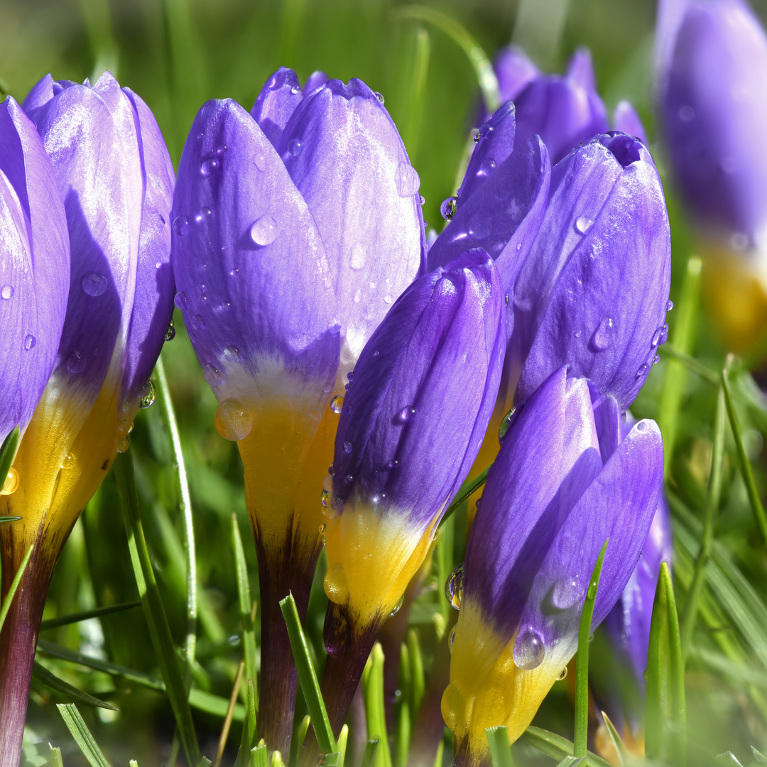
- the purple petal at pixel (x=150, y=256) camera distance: 0.155 m.
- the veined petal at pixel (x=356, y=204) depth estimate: 0.149 m.
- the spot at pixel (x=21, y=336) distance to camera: 0.140 m.
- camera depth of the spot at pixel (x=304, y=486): 0.156 m.
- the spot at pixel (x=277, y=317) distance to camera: 0.146 m.
